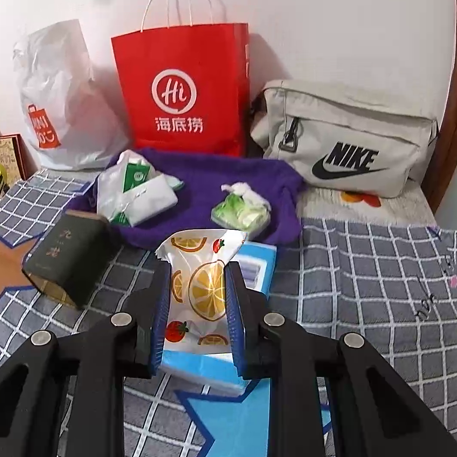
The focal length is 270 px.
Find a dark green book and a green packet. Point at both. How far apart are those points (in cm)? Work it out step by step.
Dark green book: at (67, 257), depth ~ 28.9 cm
Green packet: at (241, 210), depth ~ 37.8 cm
Offset across the image ~ 22.7 cm
Depth offset = 37.8 - 28.9 = 8.9 cm
Total distance = sqrt(offset across the image**2 + depth offset**2) = sqrt(22.7**2 + 8.9**2) = 24.4 cm
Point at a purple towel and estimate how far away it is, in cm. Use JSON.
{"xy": [214, 189], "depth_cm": 46.2}
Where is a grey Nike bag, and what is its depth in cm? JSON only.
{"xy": [347, 137], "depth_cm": 37.9}
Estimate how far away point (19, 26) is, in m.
0.51
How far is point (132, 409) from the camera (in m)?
0.20
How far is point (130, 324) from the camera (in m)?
0.07
